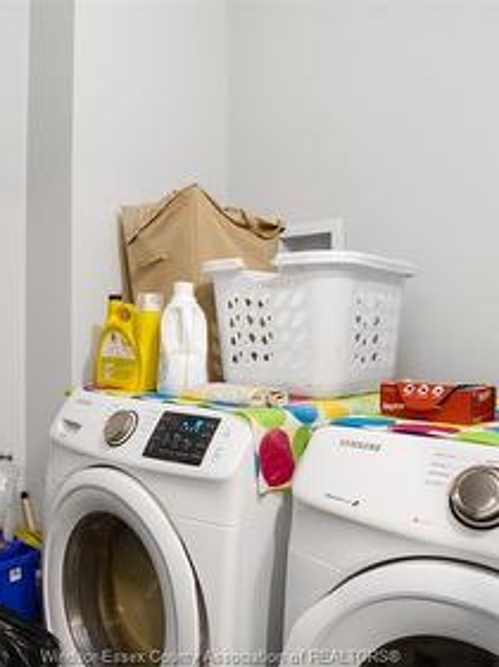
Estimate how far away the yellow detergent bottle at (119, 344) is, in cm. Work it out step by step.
Opposite edges: (117, 297), (117, 391)
Physical size ≈ 21.8 cm
Apparent size = 391 - 297 = 94 px
Focal length ≈ 590 px
Distance = focal length × physical size / apparent size = 590 × 21.8 / 94 = 136.8 cm
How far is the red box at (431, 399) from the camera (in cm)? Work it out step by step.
Opposite edges: (379, 398), (497, 404)
Physical size ≈ 18.4 cm
Apparent size = √((497 - 379)² + (404 - 398)²) = 118 px
Distance = focal length × physical size / apparent size = 590 × 18.4 / 118 = 92.0 cm
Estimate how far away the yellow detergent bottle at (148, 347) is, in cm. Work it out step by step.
Opposite edges: (149, 291), (149, 391)
Physical size ≈ 22.4 cm
Apparent size = 391 - 291 = 100 px
Distance = focal length × physical size / apparent size = 590 × 22.4 / 100 = 132.2 cm
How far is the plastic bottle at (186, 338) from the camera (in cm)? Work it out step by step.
Opposite edges: (182, 281), (182, 393)
Physical size ≈ 24.3 cm
Apparent size = 393 - 281 = 112 px
Distance = focal length × physical size / apparent size = 590 × 24.3 / 112 = 128.0 cm
